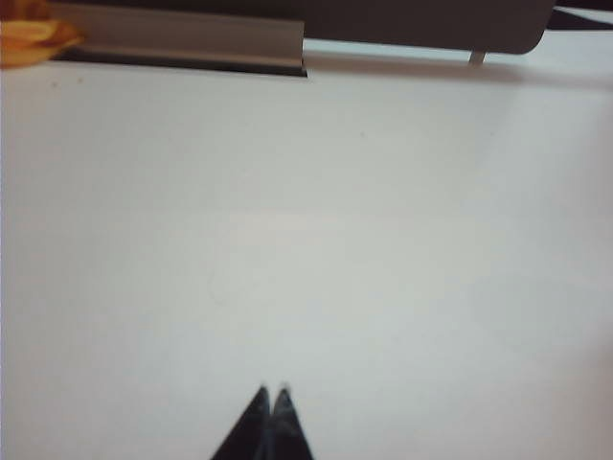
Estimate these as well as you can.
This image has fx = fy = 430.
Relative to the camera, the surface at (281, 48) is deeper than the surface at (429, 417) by 46 cm.
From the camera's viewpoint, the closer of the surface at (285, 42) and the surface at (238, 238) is the surface at (238, 238).
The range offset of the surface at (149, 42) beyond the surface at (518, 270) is 34 cm.
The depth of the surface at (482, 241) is 35 cm.
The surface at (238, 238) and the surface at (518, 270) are 21 cm apart.
